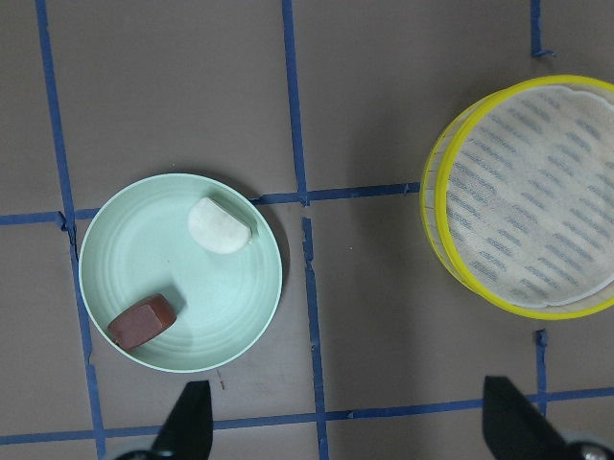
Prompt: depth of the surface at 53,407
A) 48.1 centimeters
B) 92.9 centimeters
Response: A

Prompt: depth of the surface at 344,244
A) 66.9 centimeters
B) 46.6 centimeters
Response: B

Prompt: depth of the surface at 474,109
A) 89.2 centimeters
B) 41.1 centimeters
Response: B

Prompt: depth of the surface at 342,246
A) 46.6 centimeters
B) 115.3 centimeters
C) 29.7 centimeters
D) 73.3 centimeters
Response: A

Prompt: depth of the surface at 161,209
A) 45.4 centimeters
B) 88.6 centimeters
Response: A

